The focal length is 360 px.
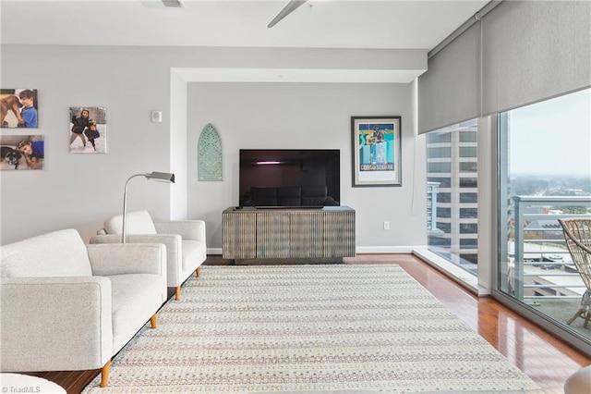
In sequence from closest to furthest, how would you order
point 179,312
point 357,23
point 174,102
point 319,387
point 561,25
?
1. point 319,387
2. point 561,25
3. point 179,312
4. point 357,23
5. point 174,102

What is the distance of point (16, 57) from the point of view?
13.6 feet

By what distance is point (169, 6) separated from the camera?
3195 millimetres

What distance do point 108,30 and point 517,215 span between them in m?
4.29

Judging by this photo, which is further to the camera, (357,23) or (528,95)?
(357,23)

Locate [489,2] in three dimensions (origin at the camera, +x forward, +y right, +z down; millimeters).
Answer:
(3160, 1687, -1687)

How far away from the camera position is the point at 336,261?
4684 mm

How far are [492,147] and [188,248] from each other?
3026 millimetres

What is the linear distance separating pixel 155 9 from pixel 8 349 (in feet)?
9.44

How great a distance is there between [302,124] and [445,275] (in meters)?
2.65

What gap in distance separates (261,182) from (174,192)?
112 centimetres

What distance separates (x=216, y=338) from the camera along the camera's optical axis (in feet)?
8.13

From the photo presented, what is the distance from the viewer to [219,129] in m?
5.01

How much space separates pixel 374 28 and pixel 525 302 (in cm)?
289

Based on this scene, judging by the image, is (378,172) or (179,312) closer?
(179,312)

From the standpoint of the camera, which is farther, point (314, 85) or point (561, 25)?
point (314, 85)

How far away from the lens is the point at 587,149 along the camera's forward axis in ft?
7.52

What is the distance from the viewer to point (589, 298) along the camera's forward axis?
2.38 meters

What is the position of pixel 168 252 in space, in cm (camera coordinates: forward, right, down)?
(312, -109, 48)

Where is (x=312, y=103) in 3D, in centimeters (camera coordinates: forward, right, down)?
(506, 24, -130)

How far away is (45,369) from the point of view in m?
1.79

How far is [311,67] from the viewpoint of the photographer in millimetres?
4305

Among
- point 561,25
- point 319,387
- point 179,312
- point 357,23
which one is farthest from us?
point 357,23
